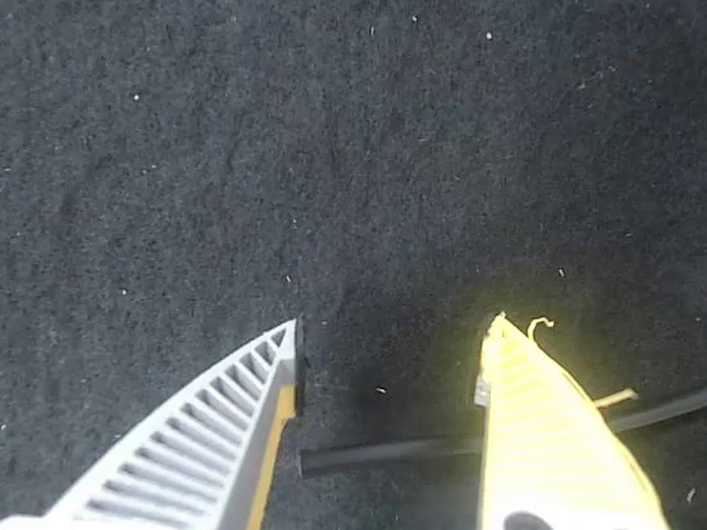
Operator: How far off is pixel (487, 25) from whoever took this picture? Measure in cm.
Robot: Maybe 15.2 cm.
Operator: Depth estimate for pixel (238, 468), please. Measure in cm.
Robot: Pixel (238, 468) sits about 8.3 cm away.
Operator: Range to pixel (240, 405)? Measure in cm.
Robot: 9.8 cm.
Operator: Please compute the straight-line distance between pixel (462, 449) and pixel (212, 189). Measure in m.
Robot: ~0.089 m
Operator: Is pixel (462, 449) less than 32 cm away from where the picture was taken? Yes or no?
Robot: yes
